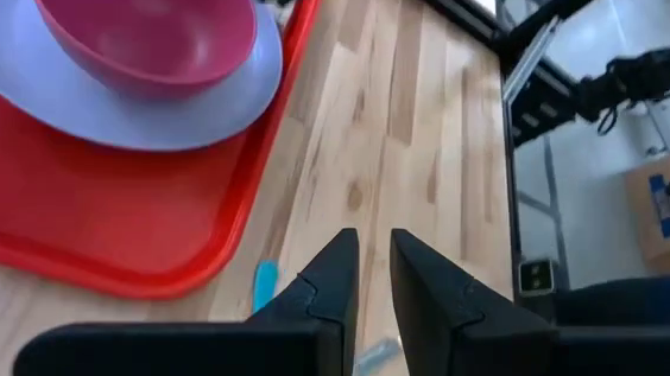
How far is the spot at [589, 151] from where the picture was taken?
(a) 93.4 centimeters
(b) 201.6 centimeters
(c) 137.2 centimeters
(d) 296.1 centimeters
d
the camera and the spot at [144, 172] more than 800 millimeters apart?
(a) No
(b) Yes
a
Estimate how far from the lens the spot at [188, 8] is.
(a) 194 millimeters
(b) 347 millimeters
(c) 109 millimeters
b
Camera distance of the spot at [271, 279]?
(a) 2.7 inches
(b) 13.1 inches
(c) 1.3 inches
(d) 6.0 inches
b
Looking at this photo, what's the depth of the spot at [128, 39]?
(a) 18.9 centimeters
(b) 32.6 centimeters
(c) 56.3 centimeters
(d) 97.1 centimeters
b
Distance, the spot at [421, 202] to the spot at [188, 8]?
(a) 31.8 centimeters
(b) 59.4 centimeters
a
